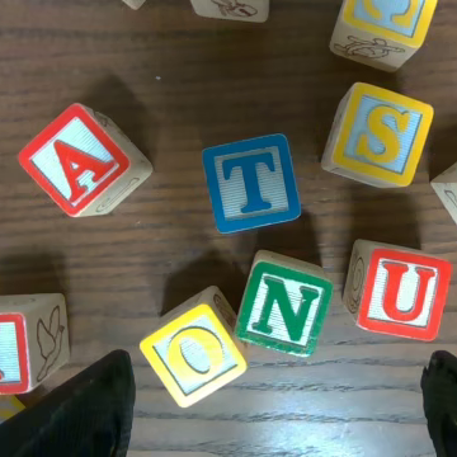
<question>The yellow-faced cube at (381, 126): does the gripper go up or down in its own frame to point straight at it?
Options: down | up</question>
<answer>up</answer>
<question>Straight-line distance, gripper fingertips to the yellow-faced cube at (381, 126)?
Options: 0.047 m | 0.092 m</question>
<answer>0.092 m</answer>
